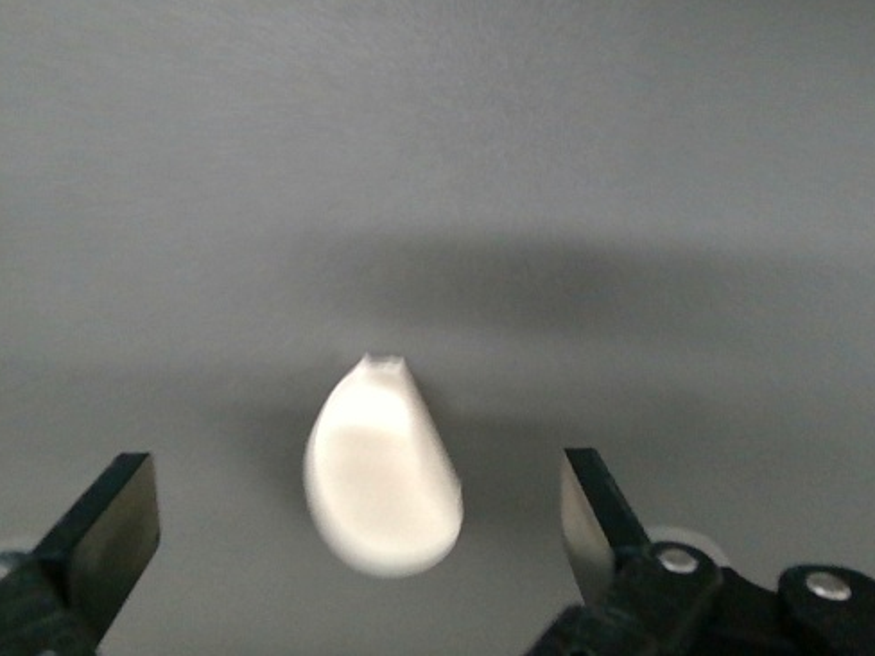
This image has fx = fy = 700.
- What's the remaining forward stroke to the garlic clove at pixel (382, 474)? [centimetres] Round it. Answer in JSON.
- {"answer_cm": 7}
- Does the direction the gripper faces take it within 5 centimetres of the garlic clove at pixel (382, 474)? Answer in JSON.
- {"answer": true}
